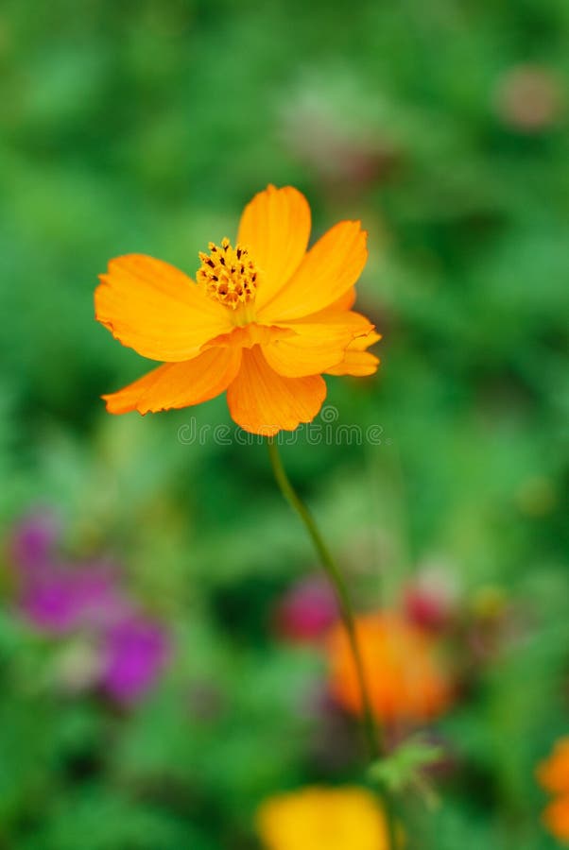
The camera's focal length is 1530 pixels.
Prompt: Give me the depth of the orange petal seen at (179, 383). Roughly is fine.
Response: 28 centimeters

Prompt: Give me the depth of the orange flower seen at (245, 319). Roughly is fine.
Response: 31 centimeters

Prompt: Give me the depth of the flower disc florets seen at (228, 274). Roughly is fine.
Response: 31 centimeters

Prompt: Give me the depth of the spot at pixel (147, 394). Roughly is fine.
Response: 28 centimeters

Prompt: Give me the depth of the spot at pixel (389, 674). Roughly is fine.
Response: 40 centimeters

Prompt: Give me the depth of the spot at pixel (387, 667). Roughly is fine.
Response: 40 centimeters

